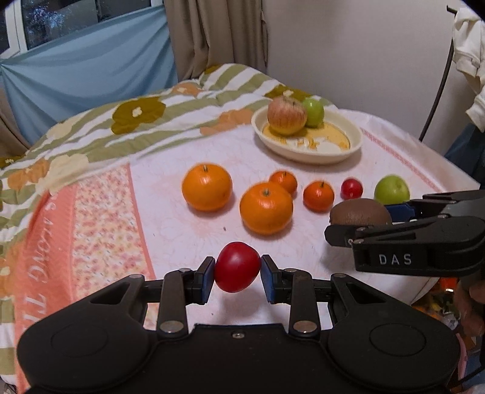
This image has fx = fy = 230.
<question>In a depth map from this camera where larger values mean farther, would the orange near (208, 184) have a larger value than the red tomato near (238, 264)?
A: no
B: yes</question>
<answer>B</answer>
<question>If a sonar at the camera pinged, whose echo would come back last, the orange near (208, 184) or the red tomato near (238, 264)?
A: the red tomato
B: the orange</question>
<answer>B</answer>
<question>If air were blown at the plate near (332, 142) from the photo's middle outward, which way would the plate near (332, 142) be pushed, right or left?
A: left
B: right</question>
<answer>B</answer>
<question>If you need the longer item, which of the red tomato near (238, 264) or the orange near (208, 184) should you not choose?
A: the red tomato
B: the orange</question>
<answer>A</answer>
